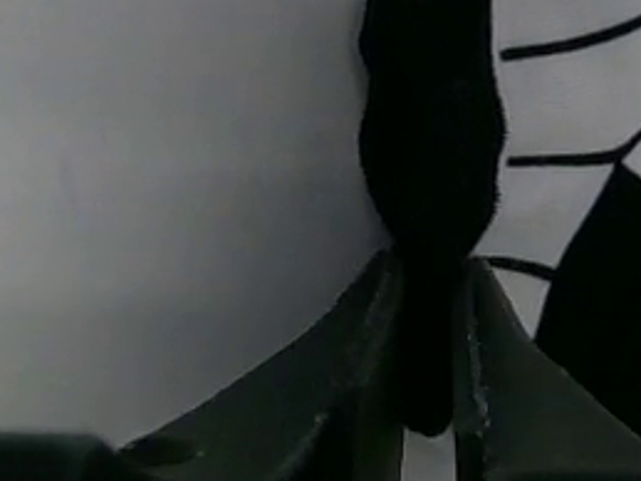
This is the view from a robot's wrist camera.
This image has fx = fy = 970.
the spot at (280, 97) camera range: 13.6 centimetres
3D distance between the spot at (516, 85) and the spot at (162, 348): 6.5 centimetres
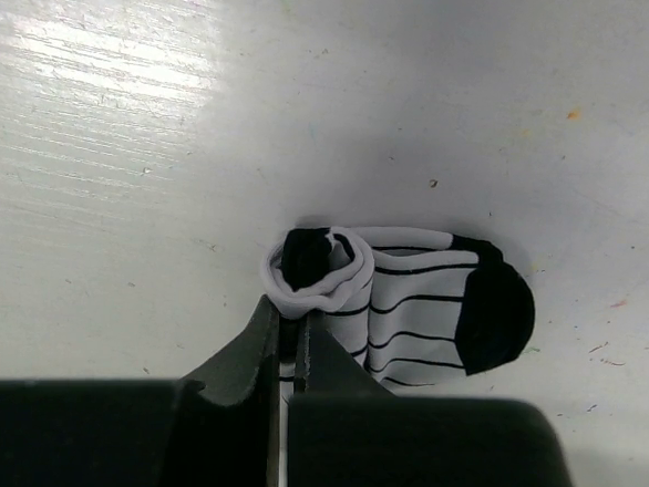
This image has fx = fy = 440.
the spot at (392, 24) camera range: 10.9 centimetres
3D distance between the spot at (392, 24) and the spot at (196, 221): 8.2 centimetres
